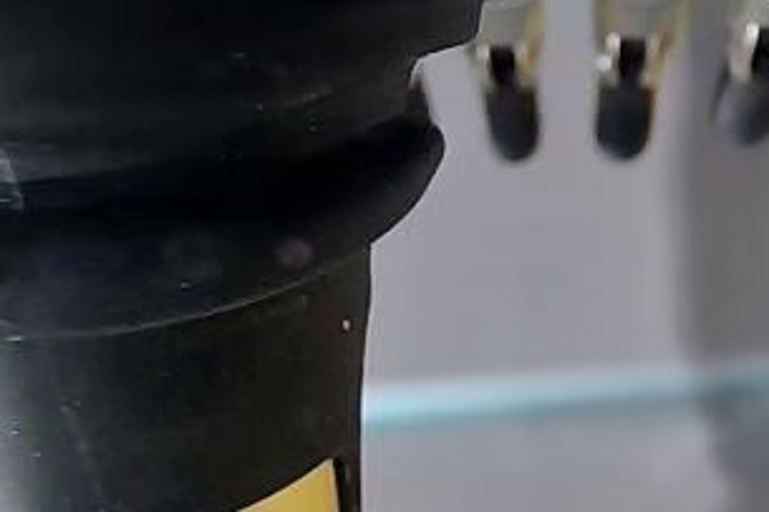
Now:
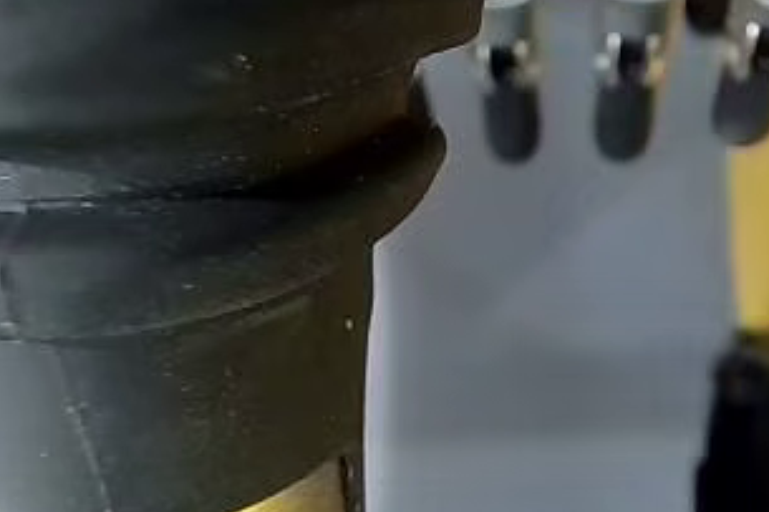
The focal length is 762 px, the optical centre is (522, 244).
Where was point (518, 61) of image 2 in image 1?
on the gripper
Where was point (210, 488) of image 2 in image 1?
on the gripper
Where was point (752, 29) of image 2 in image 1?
on the gripper
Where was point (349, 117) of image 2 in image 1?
on the gripper
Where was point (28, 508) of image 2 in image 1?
on the gripper
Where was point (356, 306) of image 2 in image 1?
on the gripper
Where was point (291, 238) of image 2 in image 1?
on the gripper
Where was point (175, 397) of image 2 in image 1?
on the gripper
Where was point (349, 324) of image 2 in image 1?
on the gripper
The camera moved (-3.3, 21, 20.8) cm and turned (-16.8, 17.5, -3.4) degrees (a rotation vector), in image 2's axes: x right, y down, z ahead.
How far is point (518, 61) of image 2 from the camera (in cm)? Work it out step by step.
Same point in image 1: it moves with the camera, so can't triangulate
Depth ≈ 16.2 cm
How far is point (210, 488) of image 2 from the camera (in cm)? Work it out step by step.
Same point in image 1: it moves with the camera, so can't triangulate
Depth ≈ 7.0 cm
